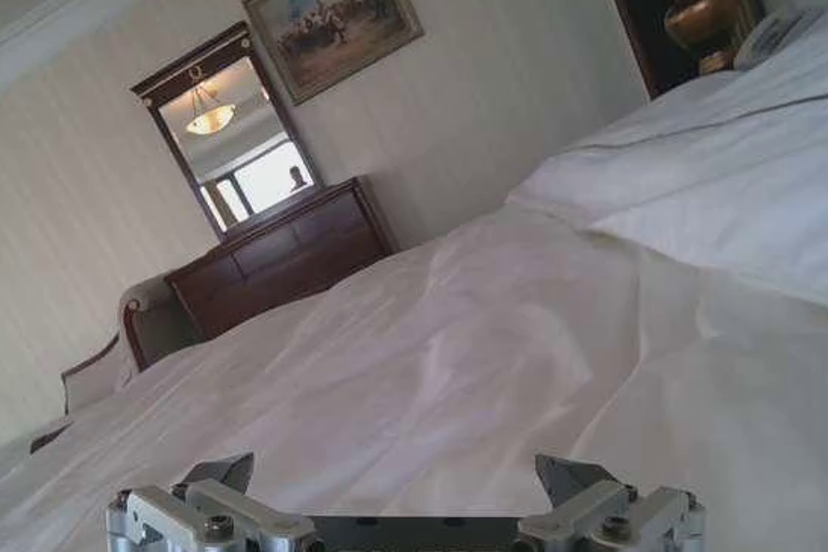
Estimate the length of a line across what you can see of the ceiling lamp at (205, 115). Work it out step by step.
Real size ≈ 23.8 cm
Edge pixels: (195, 134), (216, 96)
Size in pixels = sqrt((216 - 195)^2 + (134 - 96)^2) = 43 px
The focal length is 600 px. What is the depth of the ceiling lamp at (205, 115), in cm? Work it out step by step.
Distance from the camera = focal length * real size / size in pixels = 600 * 23.8 / 43 = 332.1 cm
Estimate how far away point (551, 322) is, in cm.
53.2
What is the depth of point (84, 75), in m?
3.377
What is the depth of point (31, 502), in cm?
88.5
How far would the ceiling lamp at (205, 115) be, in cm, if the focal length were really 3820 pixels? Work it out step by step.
Distance from the camera = focal length * real size / size in pixels = 3820 * 23.8 / 43 = 2114.3 cm
